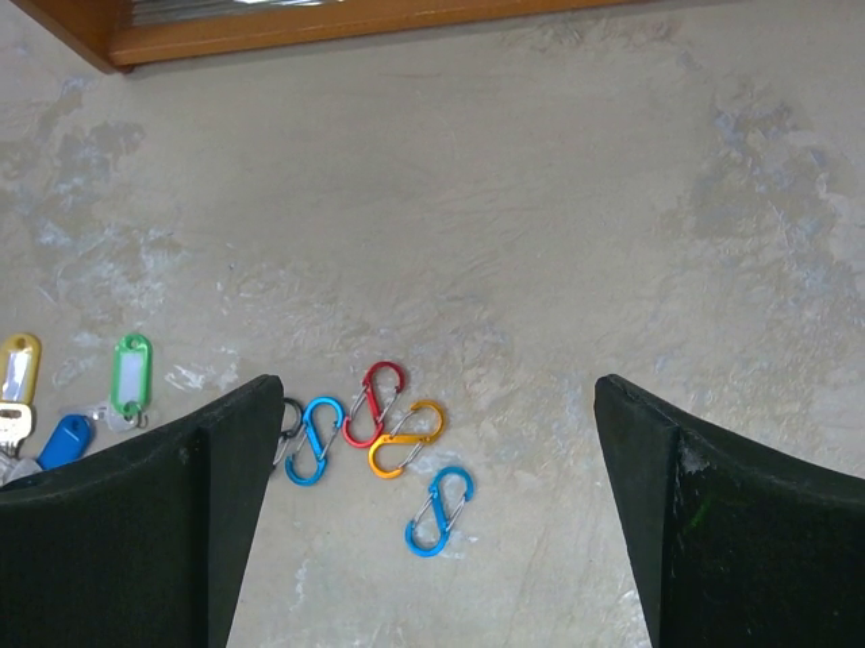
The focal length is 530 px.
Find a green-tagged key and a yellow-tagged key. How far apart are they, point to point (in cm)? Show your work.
Green-tagged key: at (130, 385), depth ≈ 31.6 cm
Yellow-tagged key: at (22, 350), depth ≈ 32.6 cm
Gap in the image plane ≈ 7.7 cm
Depth gap = 32.6 - 31.6 = 1.0 cm
Distance = √(gap in the image plane² + depth gap²) = √(7.7² + 1.0²) = 7.8 cm
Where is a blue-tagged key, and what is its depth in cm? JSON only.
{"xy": [68, 444], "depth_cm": 31.5}
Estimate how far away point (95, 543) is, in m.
0.070
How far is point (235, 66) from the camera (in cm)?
33.3
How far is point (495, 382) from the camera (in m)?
0.297
